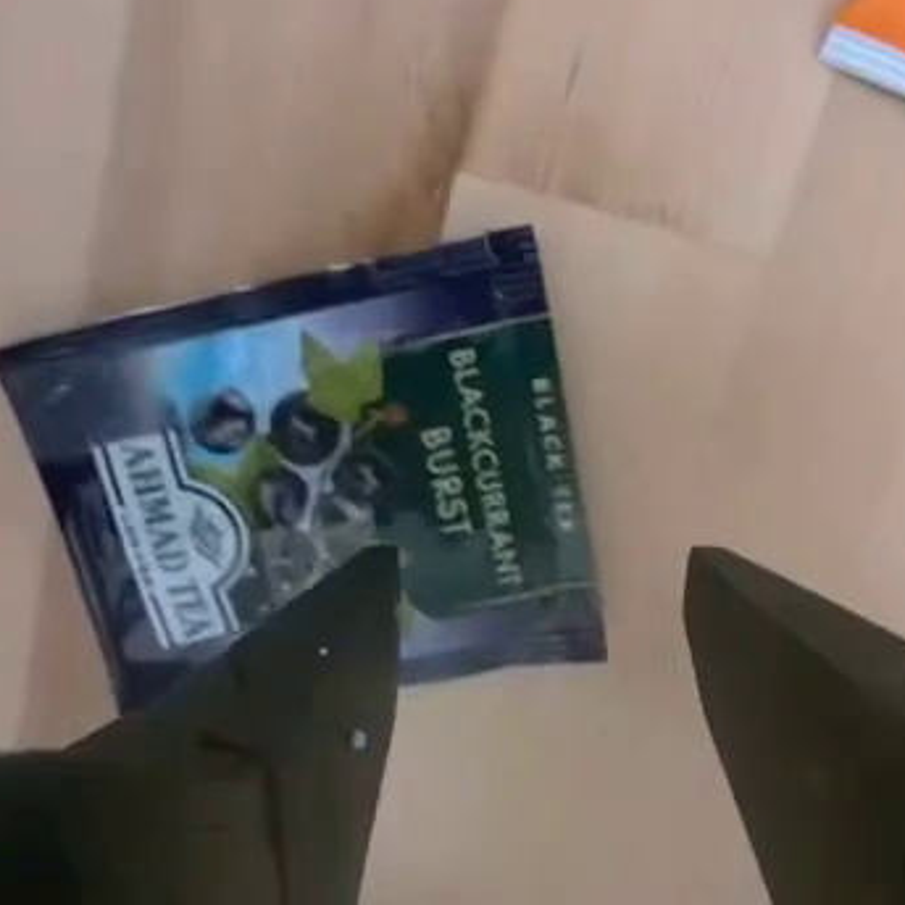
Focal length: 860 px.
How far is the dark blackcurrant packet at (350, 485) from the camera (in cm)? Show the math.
Real size ≈ 7.3 cm
Endpoints: (67, 542), (570, 441)
Size in pixels = √((570 − 67)² + (542 − 441)²) = 513 px
Depth = focal length × real size ÷ size in pixels = 860 × 7.3 ÷ 513 = 12.2 cm
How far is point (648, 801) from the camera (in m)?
0.14
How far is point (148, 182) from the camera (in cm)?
11.5
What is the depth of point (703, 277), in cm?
12.2
